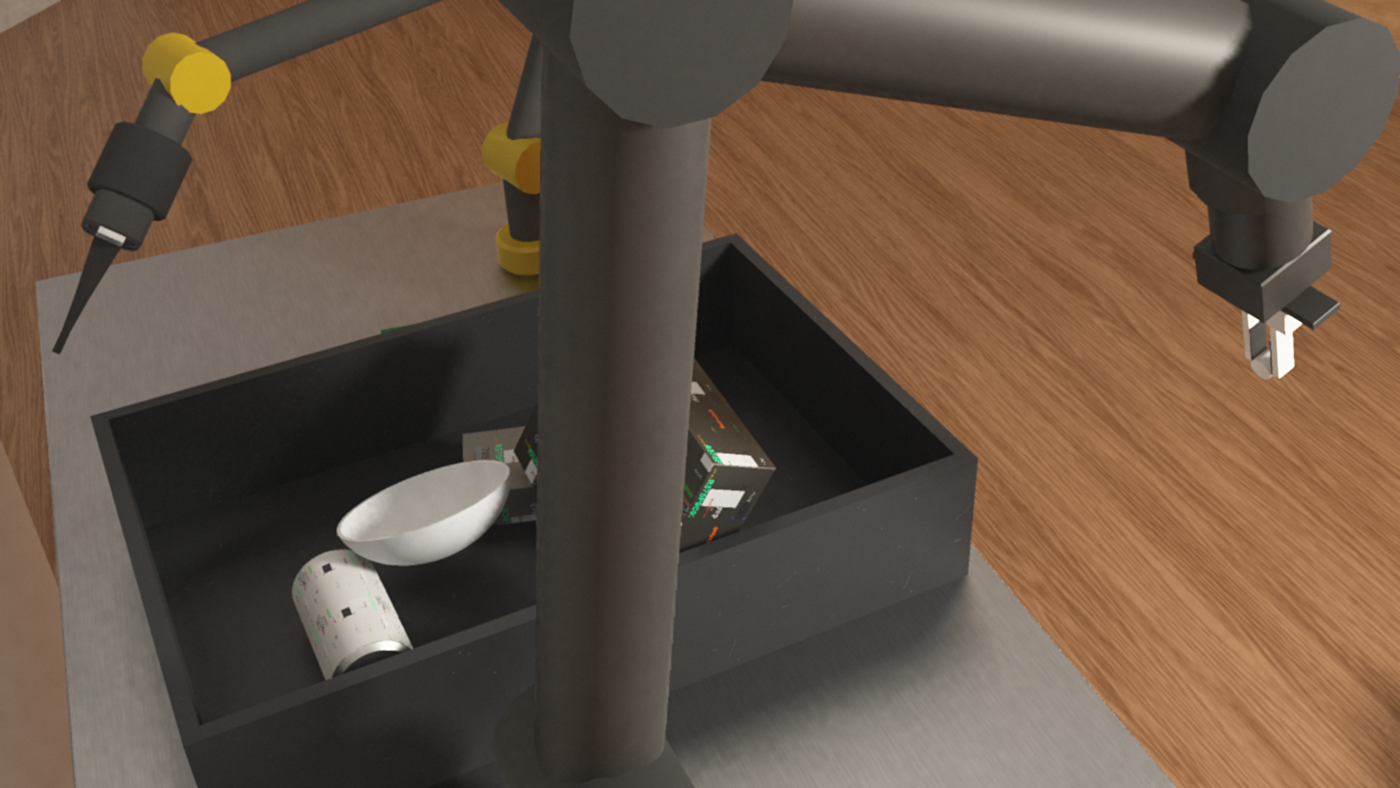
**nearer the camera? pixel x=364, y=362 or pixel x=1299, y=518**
Pixel x=364, y=362, it seems.

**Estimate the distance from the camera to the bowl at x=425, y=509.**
4.1 ft, roughly.

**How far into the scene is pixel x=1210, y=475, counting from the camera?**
It's about 7.5 ft away.

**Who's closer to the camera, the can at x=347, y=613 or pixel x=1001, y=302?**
The can at x=347, y=613 is closer.

